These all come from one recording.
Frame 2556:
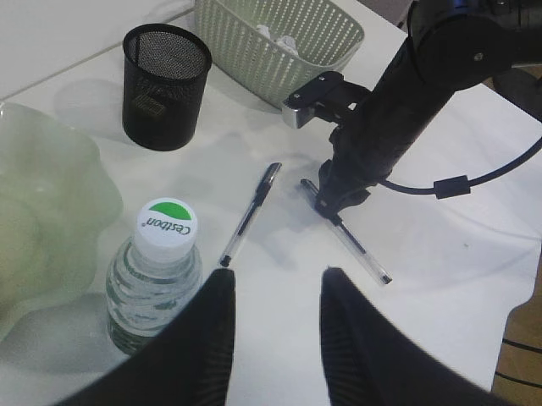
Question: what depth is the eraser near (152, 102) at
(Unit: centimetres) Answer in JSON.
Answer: {"estimate_cm": 40.7}

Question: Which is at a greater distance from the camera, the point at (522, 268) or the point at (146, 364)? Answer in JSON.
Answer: {"estimate": "point at (522, 268)"}

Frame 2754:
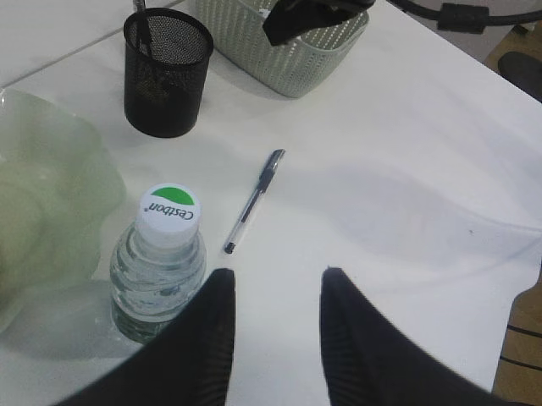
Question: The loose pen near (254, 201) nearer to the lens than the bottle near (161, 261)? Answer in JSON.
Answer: {"estimate": false}

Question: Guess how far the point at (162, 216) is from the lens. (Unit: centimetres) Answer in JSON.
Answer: {"estimate_cm": 20.9}

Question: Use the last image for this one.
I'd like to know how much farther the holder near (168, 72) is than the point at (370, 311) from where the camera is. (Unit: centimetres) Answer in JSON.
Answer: {"estimate_cm": 29.4}

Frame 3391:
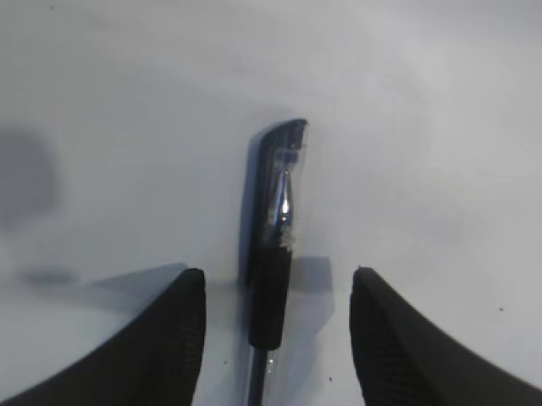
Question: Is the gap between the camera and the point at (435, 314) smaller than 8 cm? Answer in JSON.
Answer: {"estimate": false}

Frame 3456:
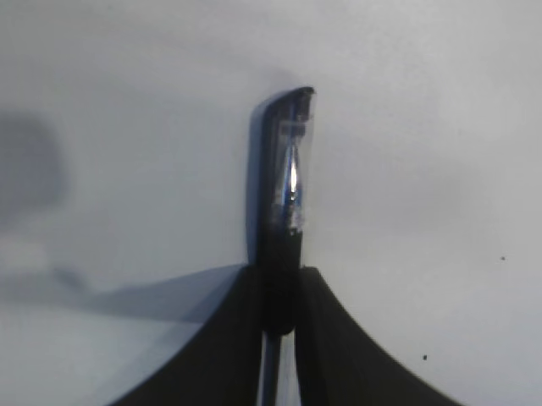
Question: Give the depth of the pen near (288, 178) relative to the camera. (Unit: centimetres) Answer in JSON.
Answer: {"estimate_cm": 10.9}

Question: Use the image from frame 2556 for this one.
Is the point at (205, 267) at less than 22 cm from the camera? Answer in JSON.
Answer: {"estimate": false}

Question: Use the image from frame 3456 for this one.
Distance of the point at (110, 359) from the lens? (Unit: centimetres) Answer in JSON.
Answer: {"estimate_cm": 11.8}

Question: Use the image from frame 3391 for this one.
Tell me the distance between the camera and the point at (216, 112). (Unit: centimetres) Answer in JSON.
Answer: {"estimate_cm": 11.9}

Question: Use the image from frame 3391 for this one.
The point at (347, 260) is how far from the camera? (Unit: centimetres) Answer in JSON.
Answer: {"estimate_cm": 13.4}

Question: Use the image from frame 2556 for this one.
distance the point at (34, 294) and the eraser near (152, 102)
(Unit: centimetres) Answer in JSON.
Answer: {"estimate_cm": 19.8}

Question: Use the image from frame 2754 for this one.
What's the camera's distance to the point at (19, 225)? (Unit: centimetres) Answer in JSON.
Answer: {"estimate_cm": 35.8}

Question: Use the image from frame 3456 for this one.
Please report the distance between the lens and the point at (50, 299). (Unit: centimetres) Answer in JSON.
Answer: {"estimate_cm": 11.1}

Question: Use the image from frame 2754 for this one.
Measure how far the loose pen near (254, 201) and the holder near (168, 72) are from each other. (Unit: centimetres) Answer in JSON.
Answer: {"estimate_cm": 15.6}

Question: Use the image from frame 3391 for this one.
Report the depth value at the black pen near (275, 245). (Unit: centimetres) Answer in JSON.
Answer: {"estimate_cm": 11.9}

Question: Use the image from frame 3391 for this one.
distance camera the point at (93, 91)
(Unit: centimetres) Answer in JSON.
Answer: {"estimate_cm": 11.2}

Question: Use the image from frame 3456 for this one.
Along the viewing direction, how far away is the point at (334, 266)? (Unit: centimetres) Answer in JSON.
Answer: {"estimate_cm": 12.5}

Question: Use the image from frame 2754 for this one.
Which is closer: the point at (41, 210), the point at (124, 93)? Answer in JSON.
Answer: {"estimate": "point at (41, 210)"}

